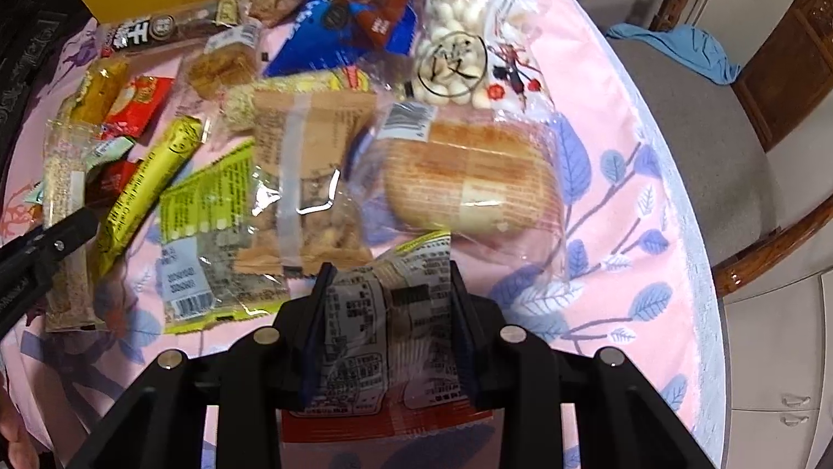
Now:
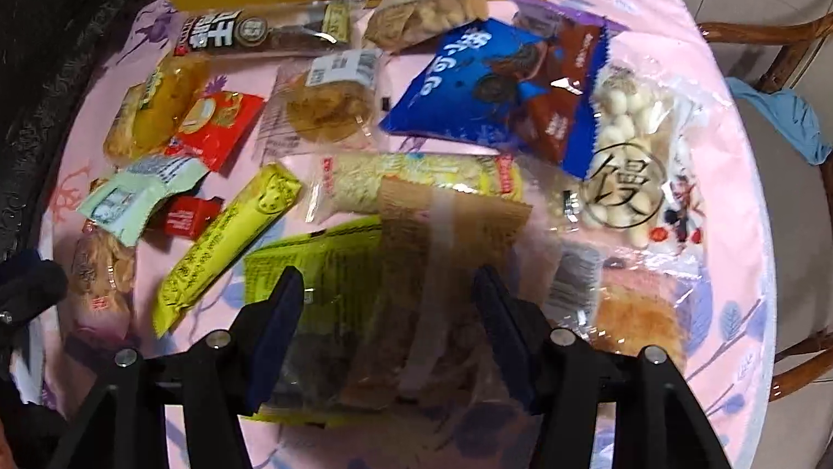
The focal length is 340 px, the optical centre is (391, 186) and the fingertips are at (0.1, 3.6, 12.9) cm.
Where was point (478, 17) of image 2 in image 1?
out of view
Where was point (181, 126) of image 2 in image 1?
[109, 113]
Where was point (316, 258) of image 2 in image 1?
[215, 175]
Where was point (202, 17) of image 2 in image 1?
[122, 24]
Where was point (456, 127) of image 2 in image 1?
[317, 59]
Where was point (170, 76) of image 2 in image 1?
[98, 77]
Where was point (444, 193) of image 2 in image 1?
[303, 95]
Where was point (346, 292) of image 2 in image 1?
[238, 191]
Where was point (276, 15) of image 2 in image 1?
[181, 14]
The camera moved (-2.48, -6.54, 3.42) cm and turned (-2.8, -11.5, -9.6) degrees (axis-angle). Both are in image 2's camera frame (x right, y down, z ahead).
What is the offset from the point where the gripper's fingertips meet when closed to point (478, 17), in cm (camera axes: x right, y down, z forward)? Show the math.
Same point in image 1: out of view, so can't triangulate
Depth by eye ≈ 16.7 cm
Right of the camera ≈ 4.8 cm
Down from the camera ≈ -9.3 cm
Offset = (right, down, depth) - fingertips = (4.8, -9.3, 16.7) - (0.1, 3.6, 12.9) = (4.7, -12.9, 3.8) cm
Between the fingers? no
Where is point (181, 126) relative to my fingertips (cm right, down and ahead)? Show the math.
Same point in image 1: (109, 113)
Lens distortion: too large to triangulate
Depth by eye ≈ 21.5 cm
Right of the camera ≈ -15.7 cm
Down from the camera ≈ -4.4 cm
Offset = (right, down, depth) - fingertips = (-15.7, -4.4, 21.5) - (0.1, 3.6, 12.9) = (-15.8, -8.0, 8.6) cm
Between the fingers? no
